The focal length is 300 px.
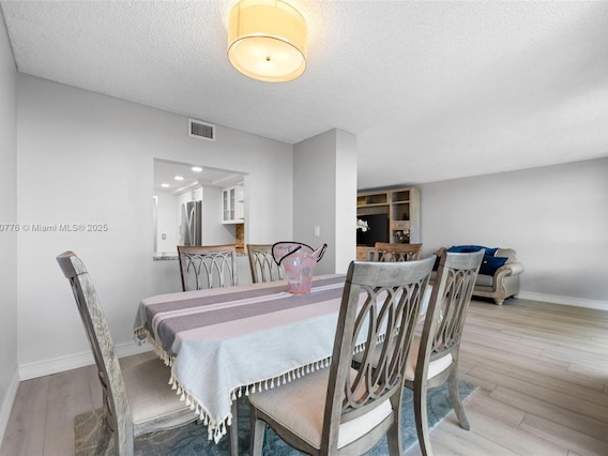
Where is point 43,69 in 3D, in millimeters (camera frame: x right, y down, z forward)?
(-1884, -1152, 2211)

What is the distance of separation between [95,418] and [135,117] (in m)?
2.34

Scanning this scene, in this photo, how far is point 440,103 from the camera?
8.60 feet

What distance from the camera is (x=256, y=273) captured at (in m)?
2.44

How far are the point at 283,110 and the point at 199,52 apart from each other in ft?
3.33

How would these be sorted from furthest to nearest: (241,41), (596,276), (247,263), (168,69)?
(596,276), (247,263), (168,69), (241,41)

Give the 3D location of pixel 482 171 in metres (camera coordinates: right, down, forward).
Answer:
(3.25, -1.02, 5.29)

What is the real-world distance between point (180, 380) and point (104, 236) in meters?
2.09

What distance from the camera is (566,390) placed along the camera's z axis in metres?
2.06

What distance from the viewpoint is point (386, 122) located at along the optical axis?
10.1ft

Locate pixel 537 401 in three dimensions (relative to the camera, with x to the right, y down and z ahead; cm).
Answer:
(155, 115, 192)

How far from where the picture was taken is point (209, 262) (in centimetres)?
217

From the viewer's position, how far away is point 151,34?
179 cm

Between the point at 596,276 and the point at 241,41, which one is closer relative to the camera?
the point at 241,41

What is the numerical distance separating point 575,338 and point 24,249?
5171 millimetres

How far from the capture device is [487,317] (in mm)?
3922

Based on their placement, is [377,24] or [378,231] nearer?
[377,24]

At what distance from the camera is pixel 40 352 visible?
2.32 metres

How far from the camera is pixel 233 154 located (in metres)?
3.37

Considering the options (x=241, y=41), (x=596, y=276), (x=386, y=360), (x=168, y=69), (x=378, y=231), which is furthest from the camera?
(x=378, y=231)

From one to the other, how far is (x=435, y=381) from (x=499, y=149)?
3665 millimetres

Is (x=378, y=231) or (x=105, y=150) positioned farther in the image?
(x=378, y=231)

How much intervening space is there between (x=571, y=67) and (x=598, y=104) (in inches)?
36.7
